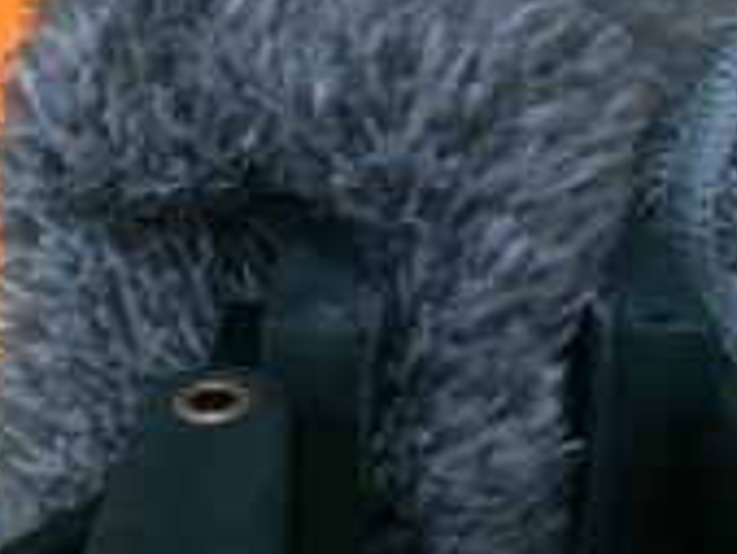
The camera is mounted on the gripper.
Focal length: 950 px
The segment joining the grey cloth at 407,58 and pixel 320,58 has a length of 7 mm.
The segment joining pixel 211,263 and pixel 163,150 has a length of 13 mm.
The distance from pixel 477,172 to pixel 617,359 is 19 mm.
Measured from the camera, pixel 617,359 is 76 mm away.
